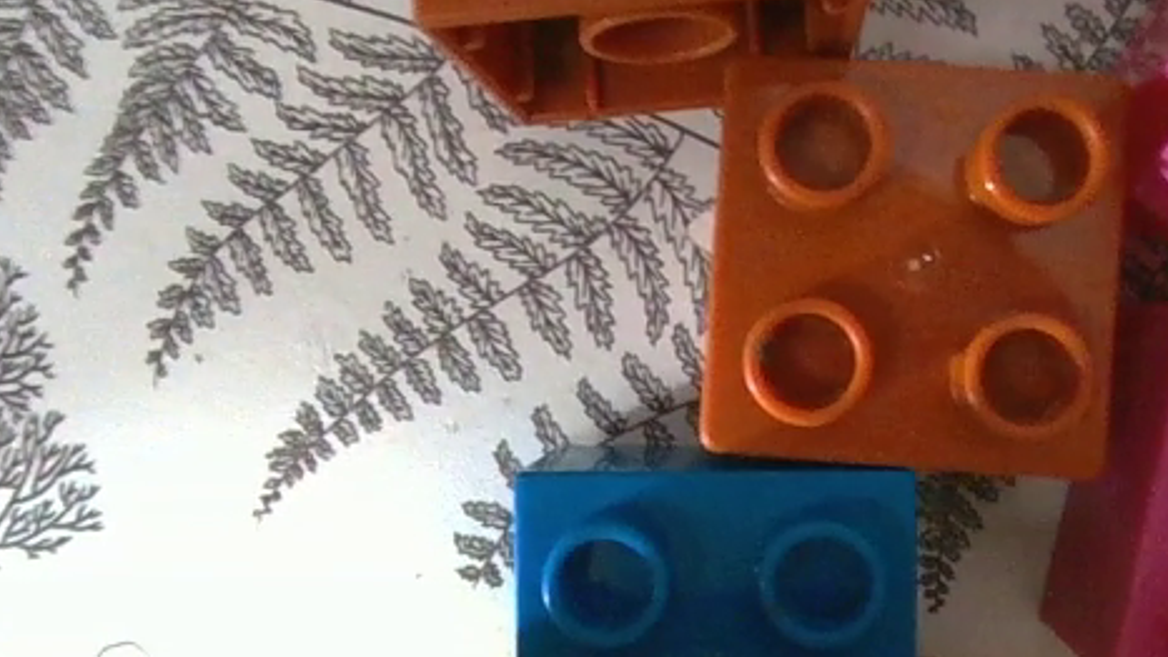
Cutting a strip off one side of this photo to lose the orange lego at (913, 302) but keep the blue lego at (720, 605), which side should I cut, right or left? Answer: right
Suppose a pointer is wrongly resting on the blue lego at (720, 605) instead of the orange lego at (913, 302). To fix it, should it slide left or right in the picture? Answer: right
